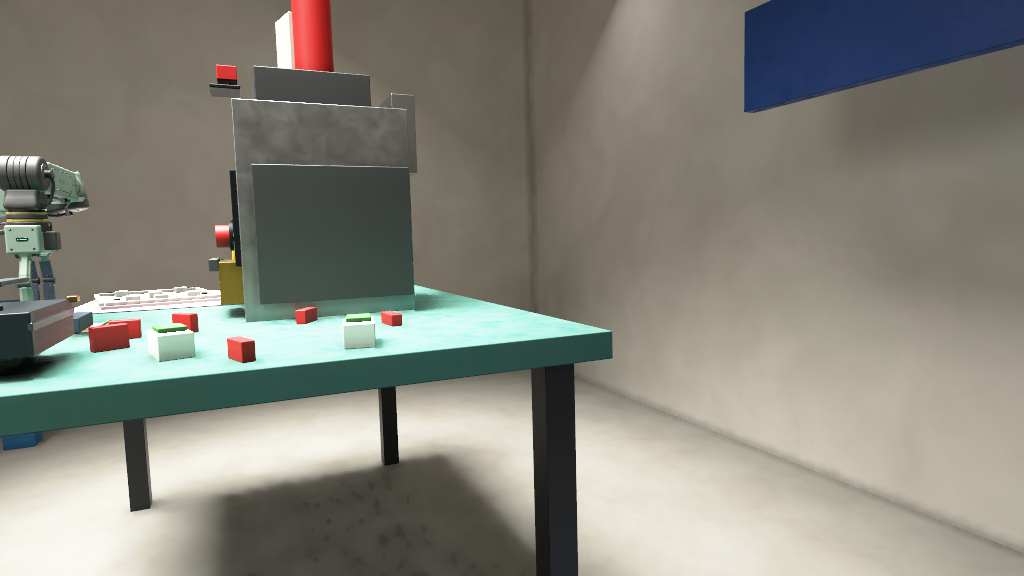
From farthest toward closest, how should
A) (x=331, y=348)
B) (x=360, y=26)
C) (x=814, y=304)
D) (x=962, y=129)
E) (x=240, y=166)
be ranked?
(x=360, y=26)
(x=814, y=304)
(x=962, y=129)
(x=240, y=166)
(x=331, y=348)

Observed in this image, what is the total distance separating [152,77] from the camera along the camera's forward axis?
3.304 metres

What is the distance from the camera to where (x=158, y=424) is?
3.096 metres

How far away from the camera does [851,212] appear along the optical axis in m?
2.071

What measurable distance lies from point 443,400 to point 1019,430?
8.218 ft

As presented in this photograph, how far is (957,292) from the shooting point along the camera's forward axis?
1780 mm

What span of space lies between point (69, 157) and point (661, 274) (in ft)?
10.322

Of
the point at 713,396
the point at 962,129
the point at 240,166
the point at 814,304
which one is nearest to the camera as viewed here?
the point at 240,166

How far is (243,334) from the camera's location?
3.764ft

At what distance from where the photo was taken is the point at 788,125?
2283 mm

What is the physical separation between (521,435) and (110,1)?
3.126 metres

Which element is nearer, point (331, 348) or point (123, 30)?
point (331, 348)

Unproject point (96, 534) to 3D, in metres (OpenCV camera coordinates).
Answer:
(-1.328, 0.788, 1.926)

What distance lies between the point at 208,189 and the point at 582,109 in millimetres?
2224

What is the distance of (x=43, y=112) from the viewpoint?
3117 mm

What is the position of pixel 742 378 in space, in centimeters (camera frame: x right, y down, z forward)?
(98.4, 38.6, 257.3)

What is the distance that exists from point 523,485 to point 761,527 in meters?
0.809

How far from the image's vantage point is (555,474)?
1.097 metres

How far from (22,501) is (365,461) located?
3.987 ft

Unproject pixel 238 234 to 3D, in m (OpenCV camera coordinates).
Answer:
(-0.627, -0.123, 1.381)

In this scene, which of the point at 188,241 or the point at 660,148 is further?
the point at 188,241

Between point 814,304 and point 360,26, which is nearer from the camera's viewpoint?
point 814,304

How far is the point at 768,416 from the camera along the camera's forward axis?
8.059ft
